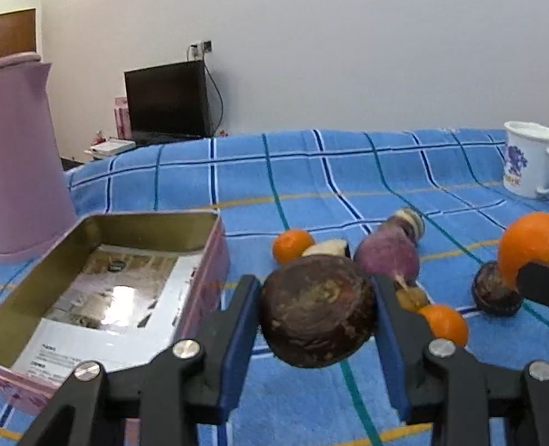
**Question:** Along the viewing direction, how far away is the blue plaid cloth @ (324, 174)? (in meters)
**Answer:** 0.459 meters

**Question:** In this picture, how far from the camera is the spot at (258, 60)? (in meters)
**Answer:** 1.618 meters

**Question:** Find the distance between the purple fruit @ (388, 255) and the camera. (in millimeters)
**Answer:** 231 millimeters

